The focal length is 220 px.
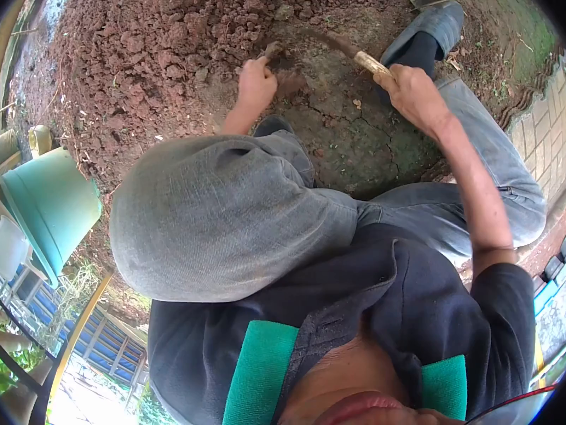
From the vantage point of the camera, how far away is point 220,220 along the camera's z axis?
116mm

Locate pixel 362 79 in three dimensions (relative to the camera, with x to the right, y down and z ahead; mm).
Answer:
(166, -269, 363)

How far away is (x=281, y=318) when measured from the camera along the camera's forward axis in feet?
0.477

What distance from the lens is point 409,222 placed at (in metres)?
0.318

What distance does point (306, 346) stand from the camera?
12.6 centimetres

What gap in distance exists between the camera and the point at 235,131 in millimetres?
338

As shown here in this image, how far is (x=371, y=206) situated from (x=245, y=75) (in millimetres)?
323

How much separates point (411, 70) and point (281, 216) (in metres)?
0.264

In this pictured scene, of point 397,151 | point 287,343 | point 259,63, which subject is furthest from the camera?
point 397,151

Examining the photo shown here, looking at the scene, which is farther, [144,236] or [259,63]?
[259,63]

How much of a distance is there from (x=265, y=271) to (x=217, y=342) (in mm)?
75

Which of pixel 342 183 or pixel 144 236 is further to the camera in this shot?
pixel 342 183

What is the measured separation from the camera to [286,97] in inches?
16.45

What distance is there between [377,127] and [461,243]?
0.968 feet

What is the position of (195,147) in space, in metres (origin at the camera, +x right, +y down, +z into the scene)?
(-0.051, -0.038, 0.116)

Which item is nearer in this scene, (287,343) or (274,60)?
(287,343)

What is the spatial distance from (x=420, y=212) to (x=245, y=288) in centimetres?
32.1

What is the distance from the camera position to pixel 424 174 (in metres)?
0.463

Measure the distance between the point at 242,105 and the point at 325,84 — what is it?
7.19 inches

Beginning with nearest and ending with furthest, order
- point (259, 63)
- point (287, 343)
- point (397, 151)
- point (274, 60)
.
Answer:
1. point (287, 343)
2. point (259, 63)
3. point (274, 60)
4. point (397, 151)

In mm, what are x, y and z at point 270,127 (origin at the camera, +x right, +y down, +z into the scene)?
(-24, -172, 417)

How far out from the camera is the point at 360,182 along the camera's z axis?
500mm

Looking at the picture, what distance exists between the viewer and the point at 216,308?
180 millimetres
